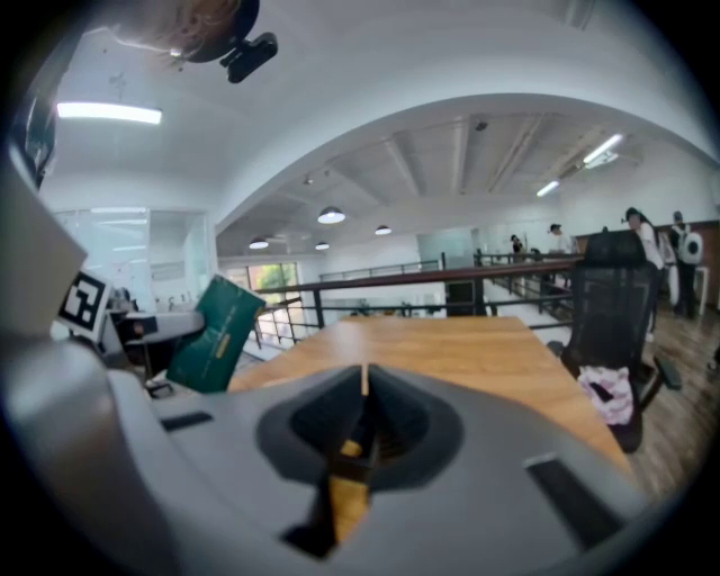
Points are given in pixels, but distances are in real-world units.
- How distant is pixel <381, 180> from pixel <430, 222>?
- 2.62 meters
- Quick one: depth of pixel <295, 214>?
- 5.77 meters
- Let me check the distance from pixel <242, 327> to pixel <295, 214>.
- 6.59 meters
